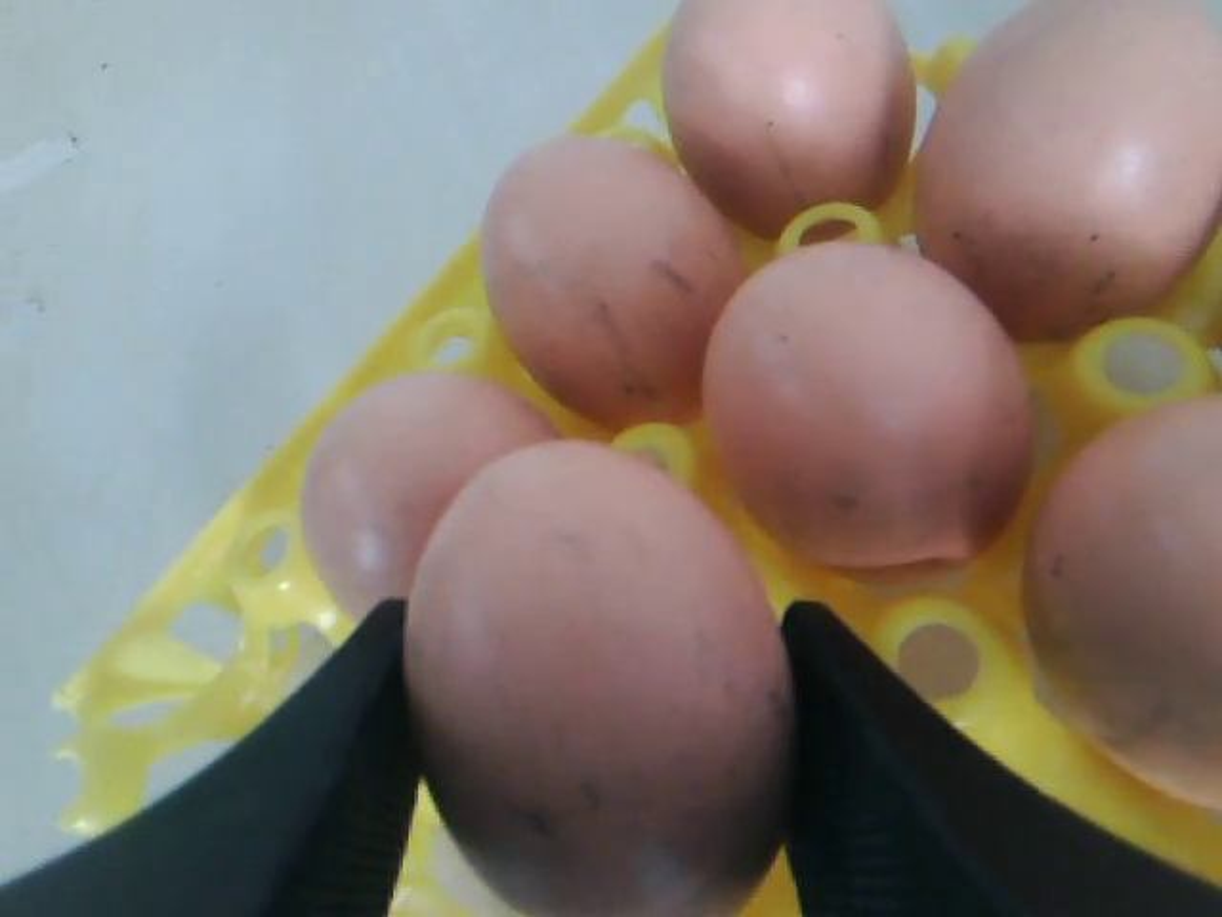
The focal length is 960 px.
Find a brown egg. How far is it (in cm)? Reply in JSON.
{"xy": [596, 669], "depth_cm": 8.7}
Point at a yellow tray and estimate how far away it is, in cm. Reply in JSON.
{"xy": [212, 660], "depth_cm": 18.7}
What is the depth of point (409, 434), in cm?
13.4
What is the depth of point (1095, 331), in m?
0.13
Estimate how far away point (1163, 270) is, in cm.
13.0
